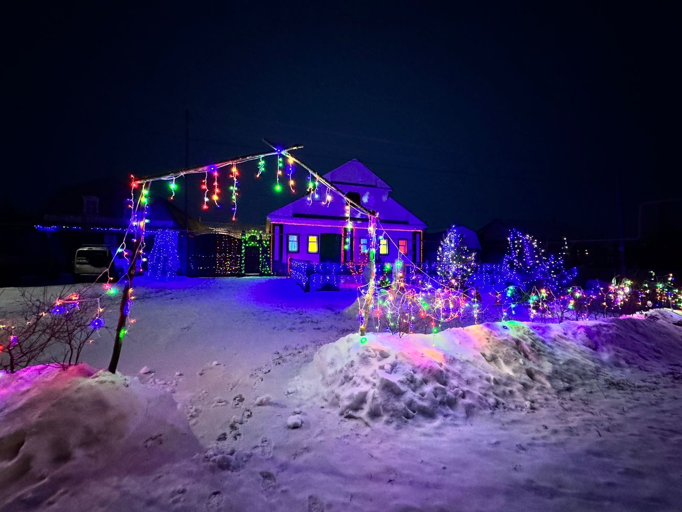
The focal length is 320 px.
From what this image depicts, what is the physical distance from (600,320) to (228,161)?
884 cm

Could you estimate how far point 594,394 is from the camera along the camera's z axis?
4.81 metres

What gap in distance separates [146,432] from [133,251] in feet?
8.33

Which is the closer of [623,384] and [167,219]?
[623,384]

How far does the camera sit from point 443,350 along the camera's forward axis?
517 centimetres

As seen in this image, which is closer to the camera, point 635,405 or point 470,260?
point 635,405

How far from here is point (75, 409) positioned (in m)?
3.03

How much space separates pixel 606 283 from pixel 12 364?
20535mm

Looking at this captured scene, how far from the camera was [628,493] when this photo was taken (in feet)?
8.74

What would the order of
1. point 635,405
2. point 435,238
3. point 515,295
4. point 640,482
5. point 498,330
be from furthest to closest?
1. point 435,238
2. point 515,295
3. point 498,330
4. point 635,405
5. point 640,482

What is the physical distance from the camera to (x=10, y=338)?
408 centimetres

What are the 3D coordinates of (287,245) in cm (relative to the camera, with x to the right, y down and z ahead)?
(-348, -65, 2073)

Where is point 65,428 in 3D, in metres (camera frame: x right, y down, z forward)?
(-2.49, 1.55, 2.88)

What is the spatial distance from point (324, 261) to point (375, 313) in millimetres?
12895

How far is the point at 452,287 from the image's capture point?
44.1 feet

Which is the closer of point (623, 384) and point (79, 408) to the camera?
point (79, 408)

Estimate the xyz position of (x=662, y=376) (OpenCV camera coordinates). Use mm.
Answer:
(5636, 2113, 5590)

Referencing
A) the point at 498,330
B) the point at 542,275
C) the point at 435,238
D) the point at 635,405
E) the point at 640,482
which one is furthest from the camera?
the point at 435,238

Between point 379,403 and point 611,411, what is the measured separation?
3.13 m

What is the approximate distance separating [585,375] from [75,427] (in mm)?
7022

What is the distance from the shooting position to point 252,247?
19.9 meters

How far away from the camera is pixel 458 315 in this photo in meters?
8.78

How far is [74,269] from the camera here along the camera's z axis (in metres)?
14.7
